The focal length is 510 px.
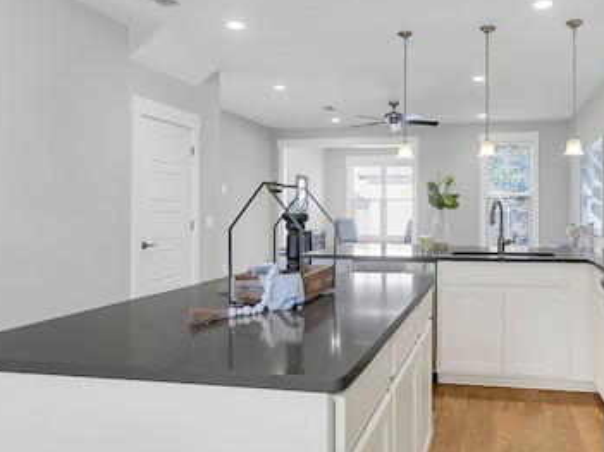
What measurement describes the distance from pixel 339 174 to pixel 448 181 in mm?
6957

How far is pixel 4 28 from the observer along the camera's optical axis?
3344 mm

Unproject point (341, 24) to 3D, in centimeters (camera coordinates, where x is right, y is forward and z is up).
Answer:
(30, 371, 147)

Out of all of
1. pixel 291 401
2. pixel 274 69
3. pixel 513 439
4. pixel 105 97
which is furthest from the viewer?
pixel 274 69

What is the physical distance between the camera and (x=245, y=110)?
720 cm

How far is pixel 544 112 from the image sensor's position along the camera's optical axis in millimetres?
6381

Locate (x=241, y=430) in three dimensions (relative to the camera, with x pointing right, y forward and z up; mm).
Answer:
(-116, 1149, -430)

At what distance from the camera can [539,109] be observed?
618 centimetres

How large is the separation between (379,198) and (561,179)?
13.6 ft

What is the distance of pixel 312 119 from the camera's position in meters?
7.62

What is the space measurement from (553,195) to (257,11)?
530 cm

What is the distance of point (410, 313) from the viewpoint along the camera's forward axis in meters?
1.77

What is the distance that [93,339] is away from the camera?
4.81 ft

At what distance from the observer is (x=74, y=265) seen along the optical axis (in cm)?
386

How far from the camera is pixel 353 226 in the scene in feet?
29.9

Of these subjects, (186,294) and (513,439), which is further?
(513,439)

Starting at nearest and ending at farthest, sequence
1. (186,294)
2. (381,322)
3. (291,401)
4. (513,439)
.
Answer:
1. (291,401)
2. (381,322)
3. (186,294)
4. (513,439)

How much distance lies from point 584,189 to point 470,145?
204cm

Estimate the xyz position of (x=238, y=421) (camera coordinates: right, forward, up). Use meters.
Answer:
(-0.12, 1.15, -0.41)

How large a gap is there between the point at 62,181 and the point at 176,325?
2.55 meters

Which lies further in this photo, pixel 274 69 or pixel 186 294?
pixel 274 69

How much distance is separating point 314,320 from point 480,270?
2.16 metres

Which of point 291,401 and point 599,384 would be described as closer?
point 291,401
